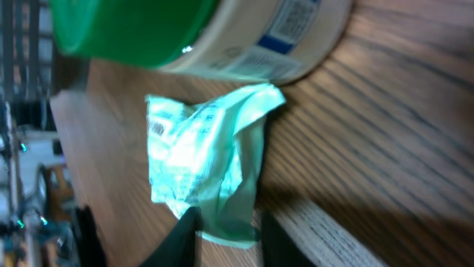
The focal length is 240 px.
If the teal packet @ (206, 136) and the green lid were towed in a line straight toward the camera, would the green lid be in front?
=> Yes
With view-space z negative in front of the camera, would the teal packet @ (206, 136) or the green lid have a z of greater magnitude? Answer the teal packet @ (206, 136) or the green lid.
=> The teal packet
